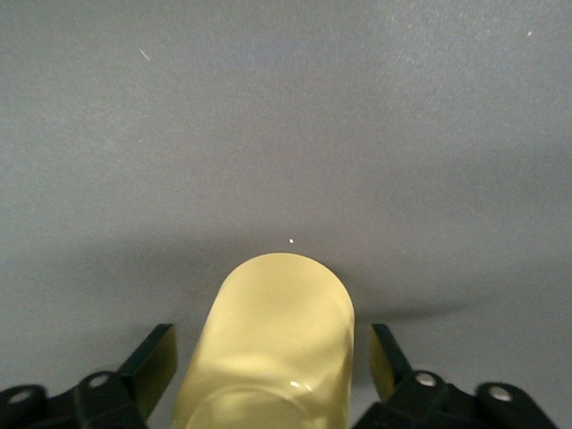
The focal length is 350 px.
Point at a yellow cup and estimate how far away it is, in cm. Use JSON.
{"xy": [271, 365], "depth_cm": 10.6}
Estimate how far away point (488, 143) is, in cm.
16.5
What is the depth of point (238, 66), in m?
0.166
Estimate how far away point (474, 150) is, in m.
0.166
